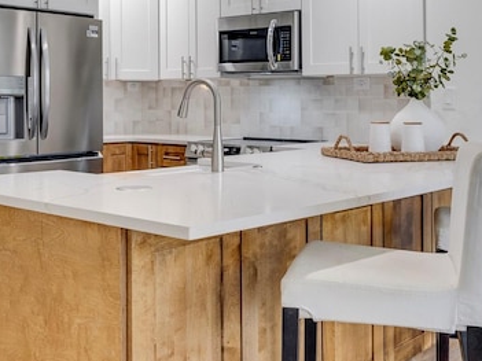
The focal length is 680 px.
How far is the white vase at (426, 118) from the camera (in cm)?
302.7
